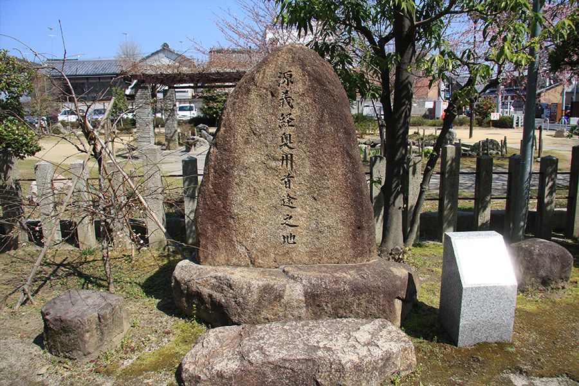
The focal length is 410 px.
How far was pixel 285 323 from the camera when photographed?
3.45 meters

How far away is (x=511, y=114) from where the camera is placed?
3603 centimetres

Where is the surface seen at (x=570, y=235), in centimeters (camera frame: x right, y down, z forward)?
(434, 65, 632)

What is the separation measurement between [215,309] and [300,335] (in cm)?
91

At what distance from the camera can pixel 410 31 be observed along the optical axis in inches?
193

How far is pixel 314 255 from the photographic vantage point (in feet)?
13.2

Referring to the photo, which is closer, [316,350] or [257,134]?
[316,350]

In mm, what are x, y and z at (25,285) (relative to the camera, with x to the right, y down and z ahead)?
(-2684, 945, 4152)

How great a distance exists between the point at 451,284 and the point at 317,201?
142 centimetres

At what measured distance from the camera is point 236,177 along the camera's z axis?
3906 mm

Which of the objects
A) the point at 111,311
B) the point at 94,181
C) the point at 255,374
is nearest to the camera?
the point at 255,374

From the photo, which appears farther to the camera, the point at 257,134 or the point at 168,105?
the point at 168,105

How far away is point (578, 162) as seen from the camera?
6.00m

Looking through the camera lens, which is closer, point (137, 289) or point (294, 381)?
point (294, 381)

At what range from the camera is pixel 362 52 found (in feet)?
21.4

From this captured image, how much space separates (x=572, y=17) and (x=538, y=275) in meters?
3.11

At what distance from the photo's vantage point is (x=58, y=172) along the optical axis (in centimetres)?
1121

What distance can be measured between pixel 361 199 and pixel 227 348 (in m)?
1.85

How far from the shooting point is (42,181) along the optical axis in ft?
18.6

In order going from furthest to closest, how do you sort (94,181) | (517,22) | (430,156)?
(94,181)
(430,156)
(517,22)

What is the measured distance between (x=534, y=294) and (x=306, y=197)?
2.87 meters

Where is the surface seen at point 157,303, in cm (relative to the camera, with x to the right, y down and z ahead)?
(-141, 118, 438)

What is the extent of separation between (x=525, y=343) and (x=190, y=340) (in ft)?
9.81
